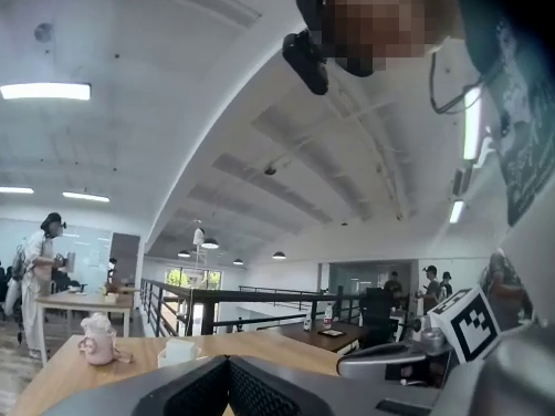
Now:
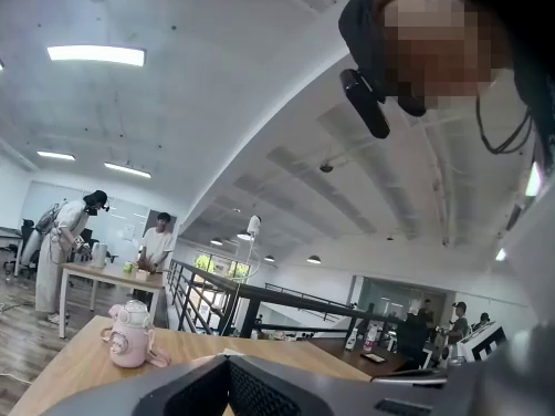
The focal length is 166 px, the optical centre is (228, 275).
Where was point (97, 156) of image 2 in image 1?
[55, 186]
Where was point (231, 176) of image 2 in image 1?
[181, 193]
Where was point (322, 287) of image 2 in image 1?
[292, 279]
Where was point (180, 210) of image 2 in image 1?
[143, 229]
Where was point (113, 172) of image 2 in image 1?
[72, 200]
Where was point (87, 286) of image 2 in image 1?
[62, 318]
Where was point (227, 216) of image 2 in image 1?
[189, 228]
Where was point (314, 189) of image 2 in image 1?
[266, 191]
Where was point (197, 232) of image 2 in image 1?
[163, 248]
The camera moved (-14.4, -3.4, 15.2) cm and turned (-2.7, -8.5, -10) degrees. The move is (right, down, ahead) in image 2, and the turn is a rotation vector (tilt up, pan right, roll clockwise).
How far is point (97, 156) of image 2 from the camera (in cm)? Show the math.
Same point in image 1: (55, 186)
Lens distortion: too large to triangulate
Depth by eye ≈ 352.2 cm
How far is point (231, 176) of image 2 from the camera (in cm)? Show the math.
Same point in image 1: (181, 193)
Lens distortion: too large to triangulate
Depth by eye ≈ 176.8 cm
